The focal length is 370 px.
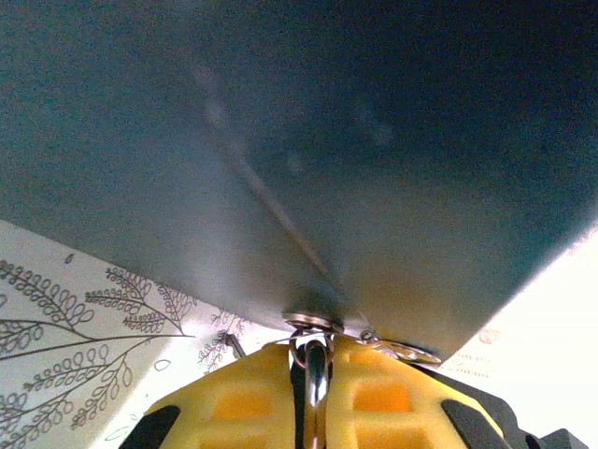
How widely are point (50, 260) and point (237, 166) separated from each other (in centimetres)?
5.1

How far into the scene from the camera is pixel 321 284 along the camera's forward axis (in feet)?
0.216

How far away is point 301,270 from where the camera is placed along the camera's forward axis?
0.203 feet

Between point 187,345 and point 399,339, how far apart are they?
0.210 feet

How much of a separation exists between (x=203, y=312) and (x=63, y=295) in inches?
1.98

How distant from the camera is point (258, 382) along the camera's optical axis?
71 mm

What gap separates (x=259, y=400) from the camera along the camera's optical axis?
69 mm

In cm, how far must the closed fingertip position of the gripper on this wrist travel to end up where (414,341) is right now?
2.7

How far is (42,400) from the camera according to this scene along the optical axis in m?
0.070

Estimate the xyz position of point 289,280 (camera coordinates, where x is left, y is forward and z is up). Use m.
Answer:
(0.002, 0.067, -0.010)

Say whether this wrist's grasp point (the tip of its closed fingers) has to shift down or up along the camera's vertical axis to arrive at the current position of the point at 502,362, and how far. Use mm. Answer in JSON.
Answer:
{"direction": "down", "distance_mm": 182}

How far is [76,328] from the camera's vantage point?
75mm

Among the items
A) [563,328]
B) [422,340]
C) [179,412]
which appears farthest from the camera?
[563,328]

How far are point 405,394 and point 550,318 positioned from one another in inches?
24.27

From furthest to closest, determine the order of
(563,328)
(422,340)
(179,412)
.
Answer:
1. (563,328)
2. (422,340)
3. (179,412)

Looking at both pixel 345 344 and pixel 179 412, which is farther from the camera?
pixel 345 344

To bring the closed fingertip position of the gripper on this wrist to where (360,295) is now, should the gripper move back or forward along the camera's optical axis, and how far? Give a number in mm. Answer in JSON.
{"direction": "back", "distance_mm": 27}

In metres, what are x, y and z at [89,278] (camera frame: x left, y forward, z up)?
(0.045, 0.077, -0.011)

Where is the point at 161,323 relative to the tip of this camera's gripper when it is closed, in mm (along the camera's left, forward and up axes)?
(40, 5, 8)

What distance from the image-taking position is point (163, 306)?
9.9 centimetres

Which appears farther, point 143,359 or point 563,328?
point 563,328

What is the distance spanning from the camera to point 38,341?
68 millimetres

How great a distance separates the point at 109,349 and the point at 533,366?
646 mm

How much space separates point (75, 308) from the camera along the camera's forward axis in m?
0.074

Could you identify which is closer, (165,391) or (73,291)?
(73,291)

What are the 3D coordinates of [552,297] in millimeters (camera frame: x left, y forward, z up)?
(-386, 555, -112)
